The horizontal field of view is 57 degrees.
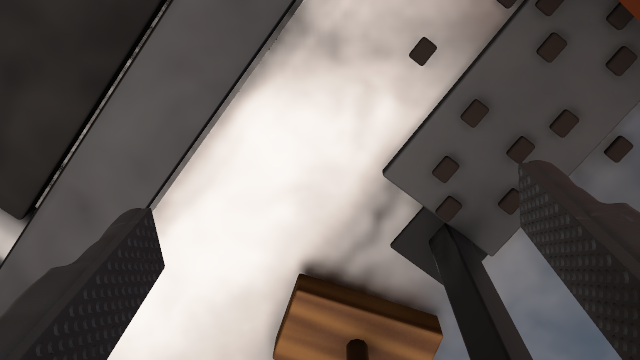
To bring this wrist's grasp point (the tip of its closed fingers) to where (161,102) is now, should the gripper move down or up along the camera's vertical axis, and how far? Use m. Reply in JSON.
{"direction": "up", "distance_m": 0.053}

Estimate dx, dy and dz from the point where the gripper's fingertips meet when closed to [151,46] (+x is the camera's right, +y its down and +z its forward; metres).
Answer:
(-0.091, -0.081, 0.088)

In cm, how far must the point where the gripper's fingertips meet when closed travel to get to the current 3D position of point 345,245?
22.0

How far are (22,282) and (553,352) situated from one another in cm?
37.4

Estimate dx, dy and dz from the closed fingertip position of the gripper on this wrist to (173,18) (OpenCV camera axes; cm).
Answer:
(-7.8, -9.4, 8.4)

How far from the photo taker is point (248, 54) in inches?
11.65

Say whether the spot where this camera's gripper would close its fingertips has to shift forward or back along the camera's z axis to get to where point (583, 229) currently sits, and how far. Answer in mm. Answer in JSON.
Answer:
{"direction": "back", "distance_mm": 62}

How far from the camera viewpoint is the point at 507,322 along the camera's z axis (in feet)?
0.99

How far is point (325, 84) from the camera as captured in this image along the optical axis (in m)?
0.39

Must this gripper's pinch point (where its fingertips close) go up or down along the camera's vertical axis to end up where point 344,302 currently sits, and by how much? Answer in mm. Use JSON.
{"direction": "down", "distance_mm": 73}

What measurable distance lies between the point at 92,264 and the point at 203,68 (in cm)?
15.6

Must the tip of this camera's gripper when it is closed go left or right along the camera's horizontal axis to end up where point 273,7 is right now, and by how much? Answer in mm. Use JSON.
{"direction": "left", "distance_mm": 28}

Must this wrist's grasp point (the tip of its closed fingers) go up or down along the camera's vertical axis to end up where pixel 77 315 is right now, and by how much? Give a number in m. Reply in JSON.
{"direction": "down", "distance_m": 0.021}

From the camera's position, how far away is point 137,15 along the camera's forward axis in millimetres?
365

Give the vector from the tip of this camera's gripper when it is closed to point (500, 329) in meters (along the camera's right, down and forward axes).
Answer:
(0.083, 0.060, 0.077)

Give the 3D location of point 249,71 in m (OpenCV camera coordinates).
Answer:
(-0.040, -0.062, 0.334)

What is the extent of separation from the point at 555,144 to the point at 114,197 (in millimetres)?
278

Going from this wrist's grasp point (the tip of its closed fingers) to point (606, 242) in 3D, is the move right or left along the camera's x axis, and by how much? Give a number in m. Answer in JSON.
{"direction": "right", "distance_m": 0.061}

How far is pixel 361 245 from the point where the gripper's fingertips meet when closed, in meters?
0.22

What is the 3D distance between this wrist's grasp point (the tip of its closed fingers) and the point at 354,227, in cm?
21.4
